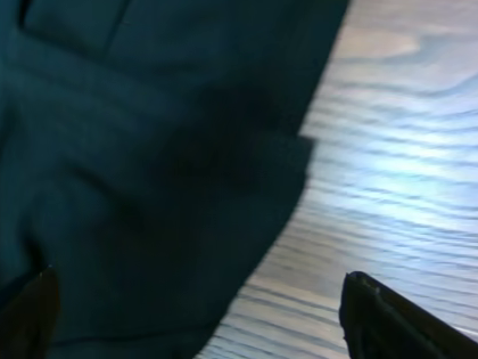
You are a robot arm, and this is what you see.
Distance, please: fingertips to the black garment located at x=112, y=165.
[A] 6.1 cm [B] 4.3 cm [C] 8.8 cm [D] 3.0 cm
[C] 8.8 cm
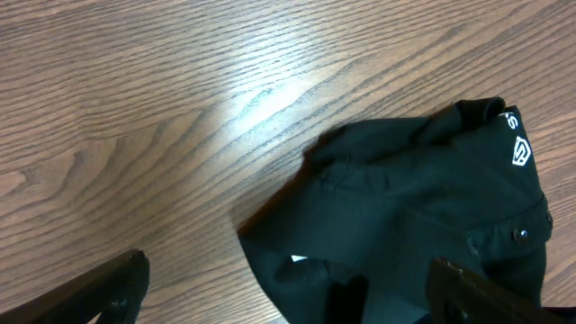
Distance, please: fingertips to the black garment located at x=420, y=193.
[A] 19.6 cm [B] 10.2 cm [C] 5.3 cm [D] 37.5 cm
[A] 19.6 cm
